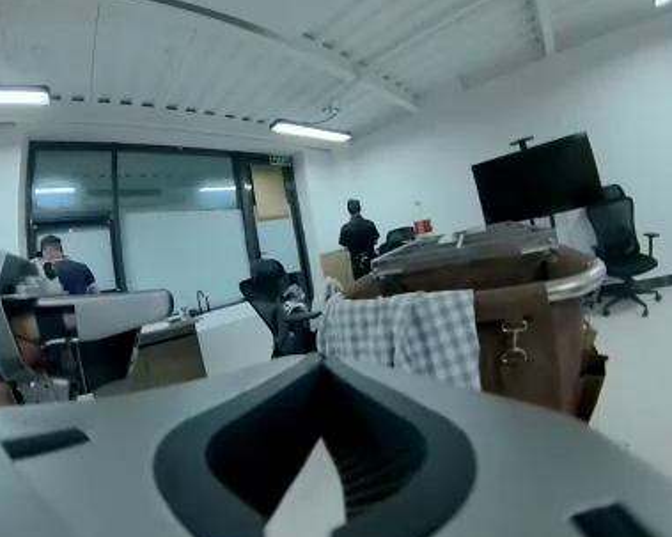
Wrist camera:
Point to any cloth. column 405, row 332
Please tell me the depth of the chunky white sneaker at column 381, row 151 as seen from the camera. This image doesn't seem to have a chunky white sneaker in it.
